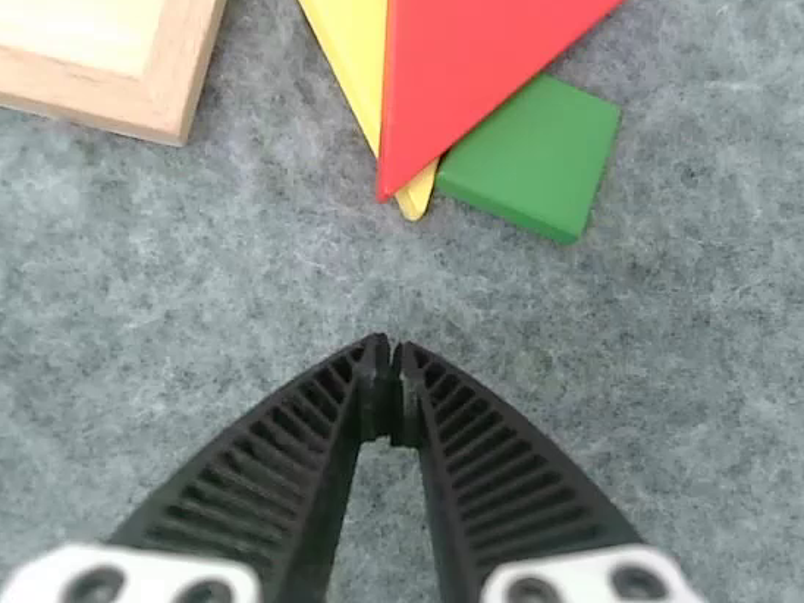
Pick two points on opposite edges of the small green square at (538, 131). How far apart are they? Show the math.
Physical size: about 3.5 cm
Endpoints: (503, 218), (559, 83)
Size in the image = sqrt((559 - 503)^2 + (218 - 83)^2) = 146 px
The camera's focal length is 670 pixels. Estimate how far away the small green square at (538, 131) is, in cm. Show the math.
Distance from the camera = focal length * physical size / size in the image = 670 * 3.5 / 146 = 16.1 cm
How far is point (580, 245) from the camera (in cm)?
16.2
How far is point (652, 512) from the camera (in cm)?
15.3
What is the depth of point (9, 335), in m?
0.135
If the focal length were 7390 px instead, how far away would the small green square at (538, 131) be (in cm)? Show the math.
Distance from the camera = focal length * physical size / size in the image = 7390 * 3.5 / 146 = 177.2 cm
